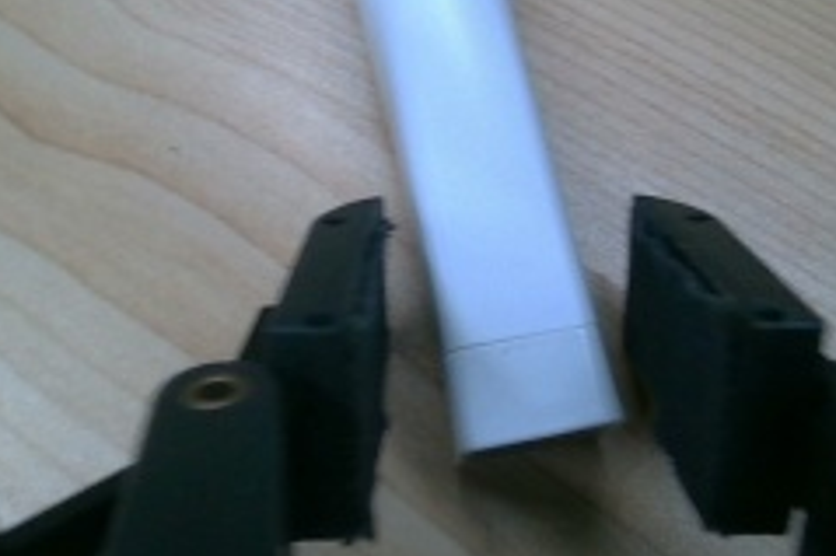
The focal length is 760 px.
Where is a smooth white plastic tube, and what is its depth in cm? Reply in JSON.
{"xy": [522, 351], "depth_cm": 8.9}
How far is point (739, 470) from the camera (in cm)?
7.0
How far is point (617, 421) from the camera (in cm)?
8.6
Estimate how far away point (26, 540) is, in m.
0.06
